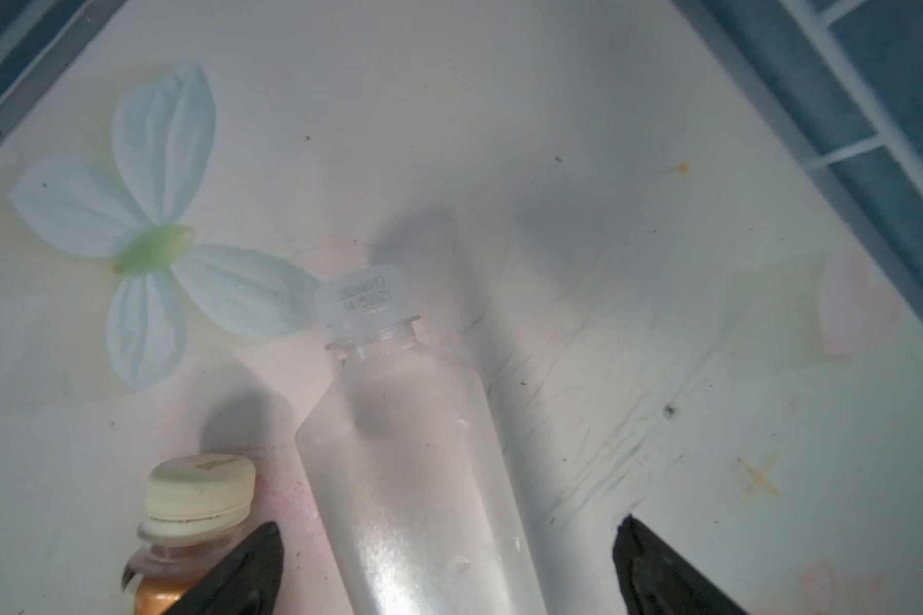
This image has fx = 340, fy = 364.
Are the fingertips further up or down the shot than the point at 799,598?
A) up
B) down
A) up
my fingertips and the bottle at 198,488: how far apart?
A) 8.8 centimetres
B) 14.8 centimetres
A) 8.8 centimetres
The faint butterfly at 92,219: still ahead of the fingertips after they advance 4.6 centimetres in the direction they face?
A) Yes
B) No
A) Yes
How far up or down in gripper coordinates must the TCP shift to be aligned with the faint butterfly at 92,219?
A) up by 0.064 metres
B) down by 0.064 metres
A) up by 0.064 metres
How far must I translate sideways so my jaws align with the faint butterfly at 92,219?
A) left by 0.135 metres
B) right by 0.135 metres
A) left by 0.135 metres
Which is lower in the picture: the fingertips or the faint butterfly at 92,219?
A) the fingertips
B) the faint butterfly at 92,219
A) the fingertips
